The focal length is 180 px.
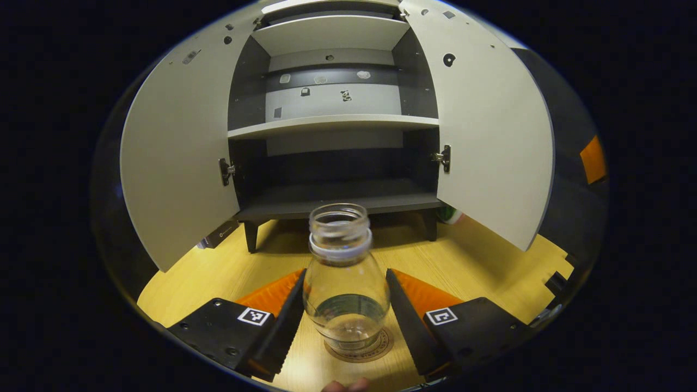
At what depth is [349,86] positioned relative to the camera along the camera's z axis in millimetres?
501

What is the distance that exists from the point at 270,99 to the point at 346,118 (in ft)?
1.371

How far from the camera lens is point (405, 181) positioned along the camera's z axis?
0.507 metres

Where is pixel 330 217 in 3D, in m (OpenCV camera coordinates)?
(-0.010, 0.013, 0.106)

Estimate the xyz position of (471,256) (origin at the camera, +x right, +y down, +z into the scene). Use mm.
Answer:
(299, 157, 321)

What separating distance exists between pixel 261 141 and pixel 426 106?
1.609ft

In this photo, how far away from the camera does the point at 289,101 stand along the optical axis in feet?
1.655

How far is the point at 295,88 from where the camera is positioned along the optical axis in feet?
1.597

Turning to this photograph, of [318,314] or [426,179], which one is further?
[426,179]

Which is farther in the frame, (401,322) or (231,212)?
(231,212)

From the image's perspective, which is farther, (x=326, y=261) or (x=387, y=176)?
(x=387, y=176)

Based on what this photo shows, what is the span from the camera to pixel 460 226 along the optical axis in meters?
0.456

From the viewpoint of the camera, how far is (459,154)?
0.268 m

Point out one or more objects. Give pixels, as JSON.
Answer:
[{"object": "round coaster", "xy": [371, 355]}, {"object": "clear plastic bottle", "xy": [345, 294]}]

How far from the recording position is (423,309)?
0.076 m

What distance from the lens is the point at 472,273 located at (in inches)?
10.46

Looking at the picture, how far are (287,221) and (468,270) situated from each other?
541 mm

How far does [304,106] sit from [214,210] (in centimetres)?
48.4
